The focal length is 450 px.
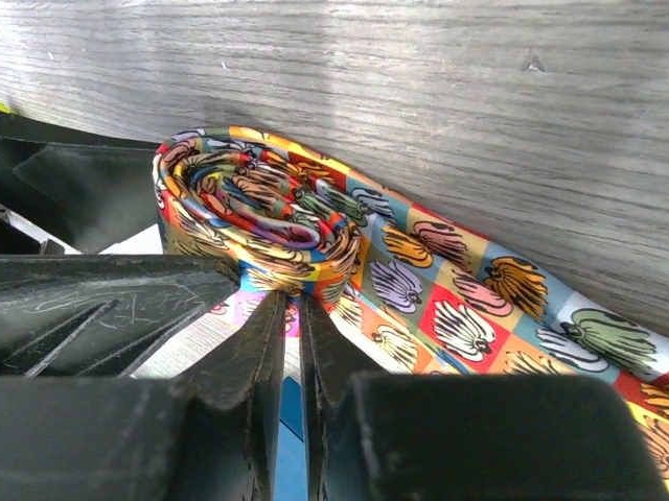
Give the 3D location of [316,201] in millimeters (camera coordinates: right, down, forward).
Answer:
(-6, -15, 142)

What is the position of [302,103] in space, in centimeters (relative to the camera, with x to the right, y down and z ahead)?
(-1.0, -4.4, 13.6)

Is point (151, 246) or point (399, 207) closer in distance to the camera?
point (399, 207)

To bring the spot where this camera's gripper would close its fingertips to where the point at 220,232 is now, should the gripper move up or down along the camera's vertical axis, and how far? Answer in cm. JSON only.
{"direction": "up", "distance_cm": 2.3}

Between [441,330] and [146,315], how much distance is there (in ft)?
0.288

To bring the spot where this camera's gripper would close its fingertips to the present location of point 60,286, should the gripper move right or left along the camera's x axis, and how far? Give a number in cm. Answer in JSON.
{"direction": "left", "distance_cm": 5.7}

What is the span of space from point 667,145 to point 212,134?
11.9cm

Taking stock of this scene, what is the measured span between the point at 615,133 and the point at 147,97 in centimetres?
16.4

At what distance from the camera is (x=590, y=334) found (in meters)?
0.109

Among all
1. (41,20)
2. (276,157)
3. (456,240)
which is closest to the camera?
(456,240)

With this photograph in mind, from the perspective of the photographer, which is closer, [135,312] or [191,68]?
[135,312]

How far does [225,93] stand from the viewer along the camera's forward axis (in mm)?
153

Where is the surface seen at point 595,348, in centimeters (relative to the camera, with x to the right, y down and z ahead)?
(6.0, 2.3, 10.9)

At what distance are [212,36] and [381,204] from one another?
0.255 feet

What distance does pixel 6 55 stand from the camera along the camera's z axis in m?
0.244

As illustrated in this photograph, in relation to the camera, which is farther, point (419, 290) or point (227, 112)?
point (227, 112)

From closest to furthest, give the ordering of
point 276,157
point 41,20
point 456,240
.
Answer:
1. point 456,240
2. point 276,157
3. point 41,20

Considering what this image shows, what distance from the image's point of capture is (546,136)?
0.333 ft

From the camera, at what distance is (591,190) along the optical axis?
101mm

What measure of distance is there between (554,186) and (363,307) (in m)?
0.071

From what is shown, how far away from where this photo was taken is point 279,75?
0.136 metres

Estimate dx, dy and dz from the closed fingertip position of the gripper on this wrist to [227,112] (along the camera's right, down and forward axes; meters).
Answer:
(-0.023, -0.066, 0.009)

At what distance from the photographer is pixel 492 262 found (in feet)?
0.395

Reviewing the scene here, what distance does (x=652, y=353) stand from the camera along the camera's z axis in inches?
4.06

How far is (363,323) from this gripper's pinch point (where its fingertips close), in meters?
0.028

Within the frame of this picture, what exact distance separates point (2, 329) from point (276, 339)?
0.081 metres

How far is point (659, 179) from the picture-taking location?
93 mm
